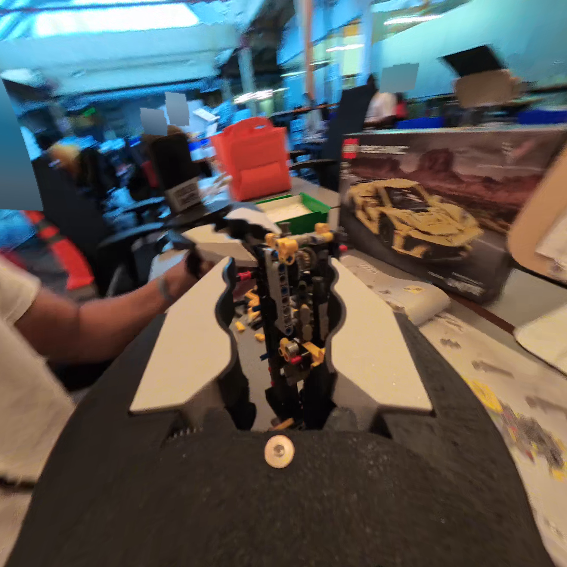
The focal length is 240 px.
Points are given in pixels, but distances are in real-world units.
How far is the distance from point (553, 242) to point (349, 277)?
34.4cm

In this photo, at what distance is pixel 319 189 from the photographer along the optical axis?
1.165 metres

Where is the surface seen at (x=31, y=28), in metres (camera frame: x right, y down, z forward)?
(-4.331, -4.376, 4.183)

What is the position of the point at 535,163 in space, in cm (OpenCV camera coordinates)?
(32.1, -15.3, 31.0)

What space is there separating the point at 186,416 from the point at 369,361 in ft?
0.174

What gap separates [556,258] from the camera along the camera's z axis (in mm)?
285

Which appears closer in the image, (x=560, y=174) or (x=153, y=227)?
(x=560, y=174)

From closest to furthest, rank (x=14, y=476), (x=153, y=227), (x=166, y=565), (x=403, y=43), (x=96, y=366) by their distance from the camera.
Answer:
1. (x=166, y=565)
2. (x=14, y=476)
3. (x=96, y=366)
4. (x=153, y=227)
5. (x=403, y=43)

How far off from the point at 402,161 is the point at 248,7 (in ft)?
22.965

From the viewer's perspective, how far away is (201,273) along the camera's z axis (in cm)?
25.3

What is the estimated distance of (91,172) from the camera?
2.711 metres

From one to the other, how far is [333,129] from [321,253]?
5.110ft

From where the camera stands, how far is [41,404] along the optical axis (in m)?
0.305

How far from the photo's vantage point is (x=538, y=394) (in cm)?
29.3

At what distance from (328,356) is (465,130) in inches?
18.60

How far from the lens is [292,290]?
0.173 metres

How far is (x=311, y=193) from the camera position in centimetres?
111.3

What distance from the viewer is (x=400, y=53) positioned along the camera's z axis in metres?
4.201

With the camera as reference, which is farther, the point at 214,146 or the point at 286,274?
the point at 214,146

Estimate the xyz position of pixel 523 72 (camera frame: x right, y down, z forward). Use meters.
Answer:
(2.862, -2.515, 2.906)

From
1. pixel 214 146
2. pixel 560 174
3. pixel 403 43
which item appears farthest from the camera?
pixel 403 43

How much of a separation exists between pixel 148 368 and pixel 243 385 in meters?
0.313
